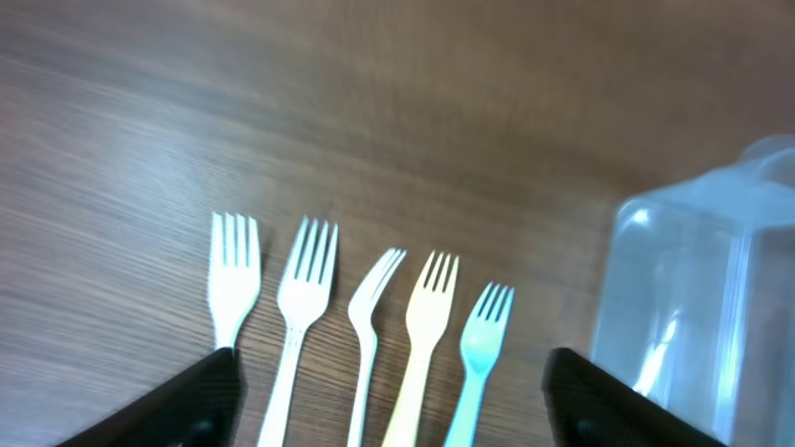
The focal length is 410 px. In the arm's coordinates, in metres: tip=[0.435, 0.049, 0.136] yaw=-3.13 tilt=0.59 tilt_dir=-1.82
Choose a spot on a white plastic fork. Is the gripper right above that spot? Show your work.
White plastic fork: pixel (370, 287)
Where the gripper would land: (354, 309)
Error right in the picture: about 0.009 m
Error up in the picture: about 0.013 m
Picture right, in the arm's axes = (cos(yaw), sin(yaw)) = (cos(-3.13), sin(-3.13)) = (-1.000, -0.012)
Picture up, in the arm's axes = (-sin(yaw), cos(yaw)) = (0.012, -1.000)
Move = error right * picture right + error up * picture up = 0.009 * (-1.000, -0.012) + 0.013 * (0.012, -1.000) = (-0.009, -0.013) m
New position = tip + move = (0.435, 0.049) + (-0.009, -0.013) = (0.426, 0.036) m
Length of the move = sqrt((-0.009)^2 + (-0.013)^2) = 0.016 m
Lined up (within 0.02 m)? 0.016 < 0.02, so yes
